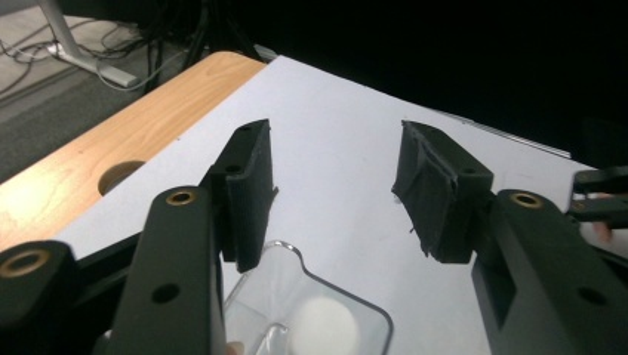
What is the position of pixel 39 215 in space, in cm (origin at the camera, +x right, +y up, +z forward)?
(-22.2, -3.0, 25.8)

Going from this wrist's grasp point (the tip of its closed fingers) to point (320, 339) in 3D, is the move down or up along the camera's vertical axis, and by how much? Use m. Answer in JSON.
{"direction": "down", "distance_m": 0.108}

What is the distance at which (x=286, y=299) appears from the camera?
220mm

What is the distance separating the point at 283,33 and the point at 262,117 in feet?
3.059

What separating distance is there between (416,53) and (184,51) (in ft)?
3.753

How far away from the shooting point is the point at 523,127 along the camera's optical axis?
35.16 inches

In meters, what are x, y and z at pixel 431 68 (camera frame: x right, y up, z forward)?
(0.341, 0.317, 0.930)

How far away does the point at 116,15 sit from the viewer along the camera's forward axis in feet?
4.958

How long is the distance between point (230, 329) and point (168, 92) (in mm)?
295

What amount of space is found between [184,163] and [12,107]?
1.358 metres

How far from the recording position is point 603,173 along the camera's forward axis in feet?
0.696

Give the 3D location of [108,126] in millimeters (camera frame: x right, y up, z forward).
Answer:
(-215, 54, 334)

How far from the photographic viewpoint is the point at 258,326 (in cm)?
20.6

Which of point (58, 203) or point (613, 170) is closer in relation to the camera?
point (613, 170)

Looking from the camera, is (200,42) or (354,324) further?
(200,42)

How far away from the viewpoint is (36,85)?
1.259m

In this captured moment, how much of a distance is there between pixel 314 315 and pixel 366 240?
74mm

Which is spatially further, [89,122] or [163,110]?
[89,122]

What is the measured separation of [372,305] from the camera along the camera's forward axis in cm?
22.3

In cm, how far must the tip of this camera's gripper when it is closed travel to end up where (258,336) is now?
14.7

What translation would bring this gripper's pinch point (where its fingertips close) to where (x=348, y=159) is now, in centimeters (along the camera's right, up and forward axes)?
(2.9, 1.4, 21.1)

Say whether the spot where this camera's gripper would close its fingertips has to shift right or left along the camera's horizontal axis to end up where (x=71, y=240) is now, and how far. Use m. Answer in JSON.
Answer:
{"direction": "left", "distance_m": 0.179}

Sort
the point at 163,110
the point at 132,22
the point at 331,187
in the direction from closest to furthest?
the point at 331,187 < the point at 163,110 < the point at 132,22

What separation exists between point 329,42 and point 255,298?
1.006 m

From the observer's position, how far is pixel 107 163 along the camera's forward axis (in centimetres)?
30.1

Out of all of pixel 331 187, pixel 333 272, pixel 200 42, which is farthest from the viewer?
pixel 200 42

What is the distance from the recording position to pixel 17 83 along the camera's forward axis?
1248 millimetres
